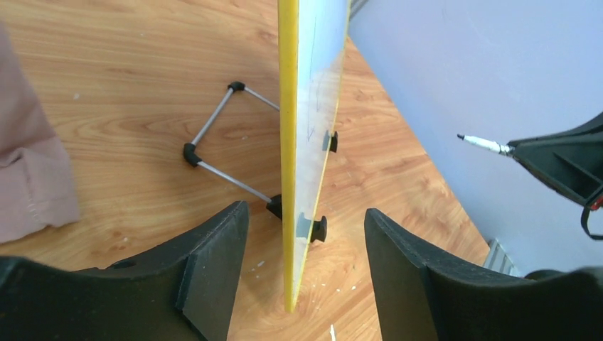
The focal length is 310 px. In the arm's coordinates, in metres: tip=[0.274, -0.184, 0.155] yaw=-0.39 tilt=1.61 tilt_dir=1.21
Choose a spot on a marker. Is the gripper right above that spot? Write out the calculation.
Marker: pixel (503, 149)
Going straight down, the gripper lands at: (289, 224)
Offset right in the picture ≈ 0.201 m
Offset up in the picture ≈ 0.134 m
Picture right, in the arm's axes = (cos(yaw), sin(yaw)) = (cos(-0.39), sin(-0.39)) = (0.925, -0.380)
Picture up, in the arm's axes = (-sin(yaw), cos(yaw)) = (0.380, 0.925)
Move = offset right × picture right + offset up × picture up = 0.201 × (0.925, -0.380) + 0.134 × (0.380, 0.925) = (0.237, 0.048) m
New position = tip + move = (0.274, -0.184) + (0.237, 0.048) = (0.511, -0.136) m
Length of the move = √(0.237² + 0.048²) = 0.242 m
Lined up (within 0.02 m)? 0.242 ≥ 0.02, so no
